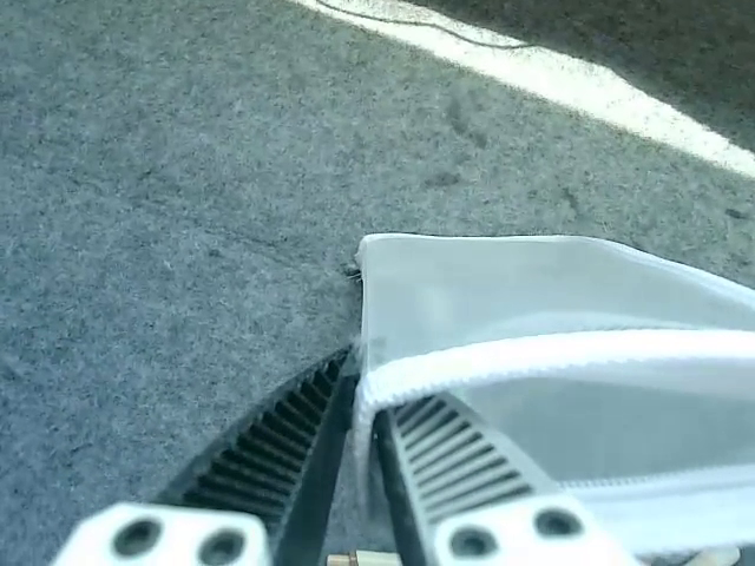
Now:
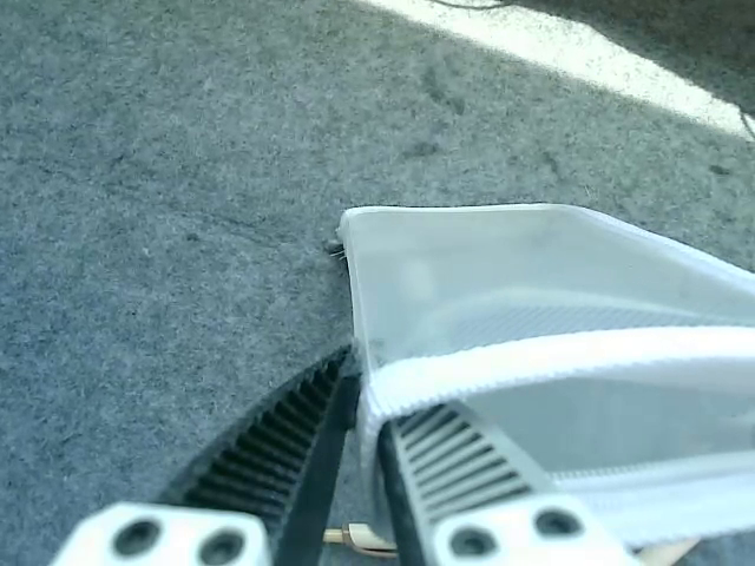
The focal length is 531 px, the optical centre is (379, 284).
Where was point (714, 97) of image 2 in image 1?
[731, 143]
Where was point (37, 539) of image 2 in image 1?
[39, 549]
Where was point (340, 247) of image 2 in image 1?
[357, 271]
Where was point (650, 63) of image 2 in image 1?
[668, 107]
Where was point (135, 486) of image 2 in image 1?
[141, 500]
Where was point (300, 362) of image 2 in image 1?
hidden
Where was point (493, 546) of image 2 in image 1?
on the gripper
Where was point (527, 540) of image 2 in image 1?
on the gripper
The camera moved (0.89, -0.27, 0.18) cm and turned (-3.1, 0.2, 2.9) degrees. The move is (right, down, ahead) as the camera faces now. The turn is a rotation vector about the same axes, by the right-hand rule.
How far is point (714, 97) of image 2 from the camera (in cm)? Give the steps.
In image 1: (731, 143)
Lens distortion: small
With the camera's turn undone = (731, 143) rotated by (3.1, -0.2, -2.9) degrees = (726, 94)
Shift in x = 726 - 714 = 12 px
Pixels from centre = 726 - 379 = 347 px
Depth = (focal length · move right - pixels from centre · move ahead) / shift = (531 · 0.89 - 347 · 0.18) / 12 = (472.59 - 62.46) / 12 = 410.13 / 12 = 34.2 cm
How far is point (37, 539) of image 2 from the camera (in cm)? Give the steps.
In image 1: (39, 549)
Lens distortion: small
With the camera's turn undone = (39, 549) rotated by (3.1, -0.2, -2.9) degrees = (58, 531)
Shift in x = 58 - 37 = 21 px
Pixels from centre = 58 - 379 = -321 px
Depth = (focal length · move right - pixels from centre · move ahead) / shift = (531 · 0.89 - (-321) · 0.18) / 21 = (472.59 - (-57.78)) / 21 = 530.37 / 21 = 25.3 cm
